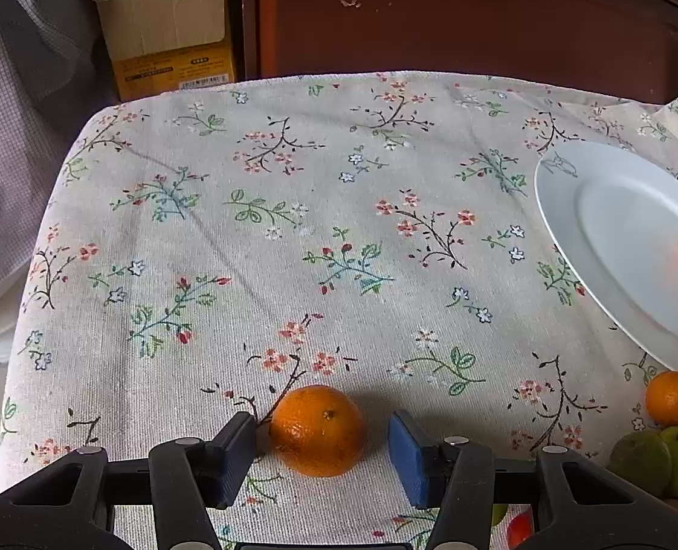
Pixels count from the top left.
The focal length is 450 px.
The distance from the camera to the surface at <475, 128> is 29.9 centimetres.
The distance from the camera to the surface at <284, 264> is 21.5 centimetres.
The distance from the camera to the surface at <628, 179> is 28.3 centimetres.
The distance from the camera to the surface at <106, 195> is 23.3 centimetres.
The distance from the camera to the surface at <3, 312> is 44.4 centimetres.
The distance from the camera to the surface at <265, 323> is 19.4 centimetres.
